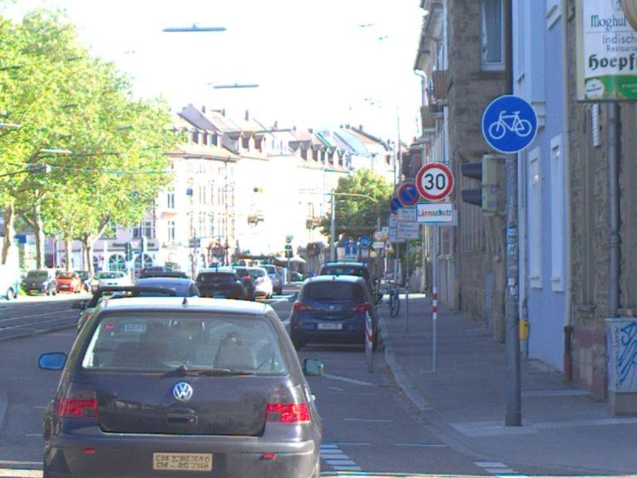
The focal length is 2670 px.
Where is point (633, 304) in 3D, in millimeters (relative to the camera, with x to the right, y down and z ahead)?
(3752, 785, 31954)

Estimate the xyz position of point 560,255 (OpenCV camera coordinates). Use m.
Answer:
(4.05, 0.28, 45.04)

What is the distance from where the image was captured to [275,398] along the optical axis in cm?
1542

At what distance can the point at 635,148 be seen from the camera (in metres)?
31.8

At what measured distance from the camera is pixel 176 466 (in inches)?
604

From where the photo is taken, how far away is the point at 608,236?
3539 centimetres

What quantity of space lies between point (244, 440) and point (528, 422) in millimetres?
13602

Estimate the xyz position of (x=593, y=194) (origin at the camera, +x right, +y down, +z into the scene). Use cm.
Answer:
(375, -61, 3657)

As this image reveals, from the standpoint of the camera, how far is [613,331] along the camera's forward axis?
34343mm

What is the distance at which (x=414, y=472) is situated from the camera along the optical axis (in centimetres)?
2179

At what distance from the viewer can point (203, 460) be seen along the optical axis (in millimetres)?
15420

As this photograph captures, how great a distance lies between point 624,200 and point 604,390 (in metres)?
2.72

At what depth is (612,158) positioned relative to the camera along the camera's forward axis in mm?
35022

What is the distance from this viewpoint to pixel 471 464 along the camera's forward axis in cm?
2250
